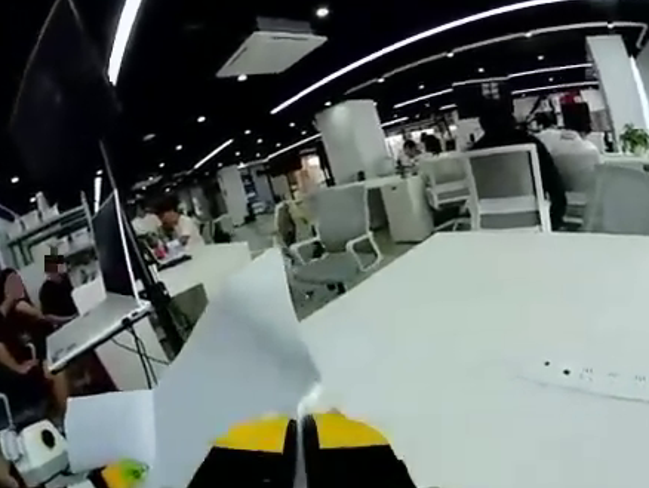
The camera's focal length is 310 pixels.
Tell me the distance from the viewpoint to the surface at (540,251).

about 64.2 centimetres

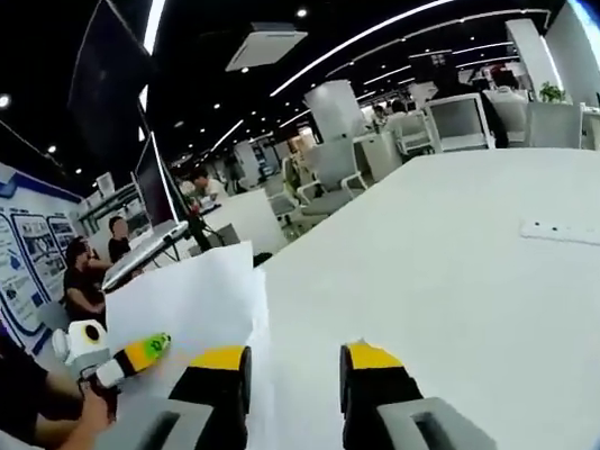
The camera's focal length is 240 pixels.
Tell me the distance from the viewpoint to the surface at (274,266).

about 51.8 centimetres

